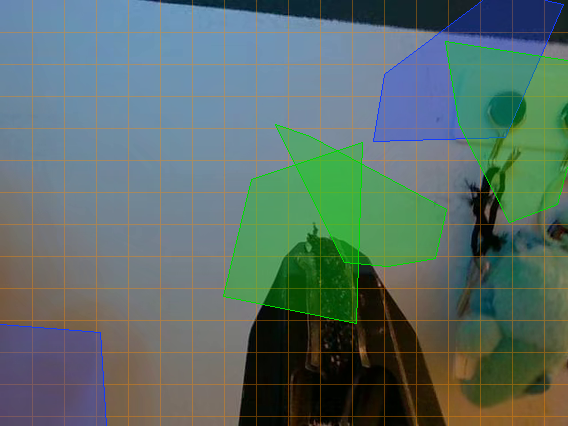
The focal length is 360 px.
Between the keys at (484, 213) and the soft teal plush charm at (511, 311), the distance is 5.4 centimeters.
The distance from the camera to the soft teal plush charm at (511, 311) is 16.7 centimeters.
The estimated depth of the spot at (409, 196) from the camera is 19.9 centimeters.
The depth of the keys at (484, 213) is 19.7 centimeters.
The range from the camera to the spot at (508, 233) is 19.8 centimeters.
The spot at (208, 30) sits 19.4 centimeters from the camera.
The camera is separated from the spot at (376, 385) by 6.5 centimeters.
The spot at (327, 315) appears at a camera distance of 7.5 centimeters.
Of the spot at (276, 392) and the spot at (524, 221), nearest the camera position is the spot at (276, 392).
